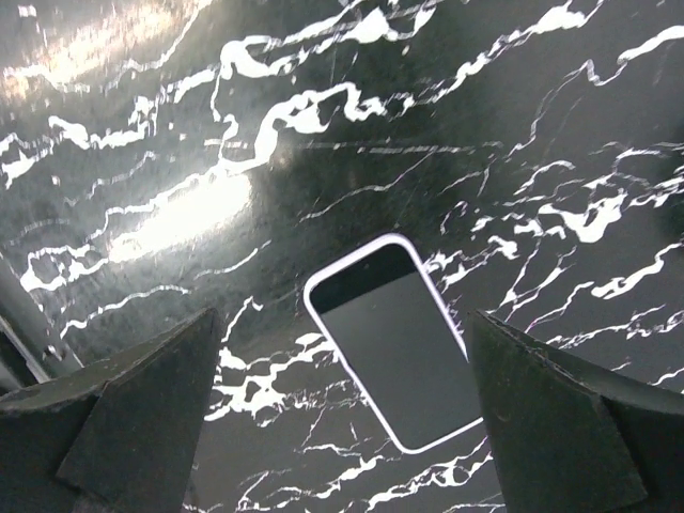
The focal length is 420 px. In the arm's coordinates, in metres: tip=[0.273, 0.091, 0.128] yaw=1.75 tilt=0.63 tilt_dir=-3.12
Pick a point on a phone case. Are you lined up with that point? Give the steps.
Phone case: pixel (386, 239)
Spot straight below the gripper: (321, 245)
Offset right in the image ≈ 0.039 m
Offset up in the image ≈ 0.004 m
Image right, in the arm's axes = (cos(yaw), sin(yaw)) = (cos(1.75), sin(1.75)) = (-0.178, 0.984)
Image up, in the arm's axes = (-sin(yaw), cos(yaw)) = (-0.984, -0.178)
Move = offset right · image right + offset up · image up = 0.039 · (-0.178, 0.984) + 0.004 · (-0.984, -0.178) = (-0.011, 0.038) m
Goal = tip + move = (0.273, 0.091) + (-0.011, 0.038) = (0.262, 0.129) m
Distance to move = √((-0.011)² + 0.038²) = 0.040 m
Lined up (within 0.02 m)? 0.040 ≥ 0.02, so no
